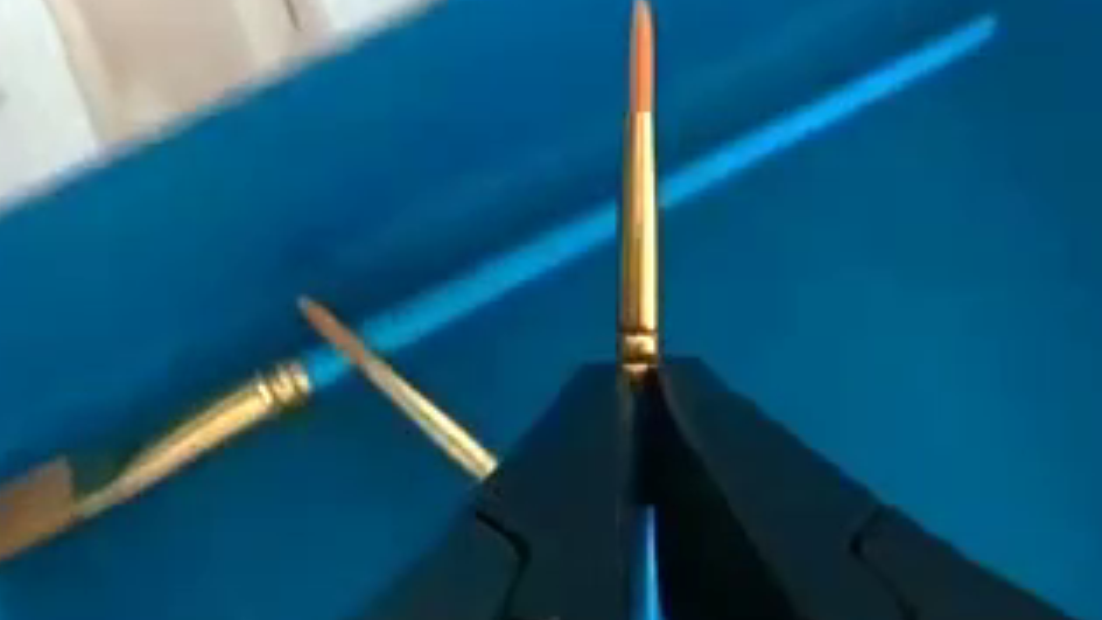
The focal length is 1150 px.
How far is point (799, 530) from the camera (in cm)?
7.1
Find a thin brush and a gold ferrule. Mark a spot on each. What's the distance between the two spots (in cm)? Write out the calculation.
Thin brush: at (57, 495), depth ≈ 17.7 cm
Gold ferrule: at (274, 390), depth ≈ 18.2 cm
Difference in the image plane ≈ 3.6 cm
Depth difference = 18.2 - 17.7 = 0.5 cm
Straight-line distance = √(difference in the image plane² + depth difference²) = √(3.6² + 0.5²) = 3.6 cm
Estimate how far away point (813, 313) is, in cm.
18.9
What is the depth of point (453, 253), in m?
0.19
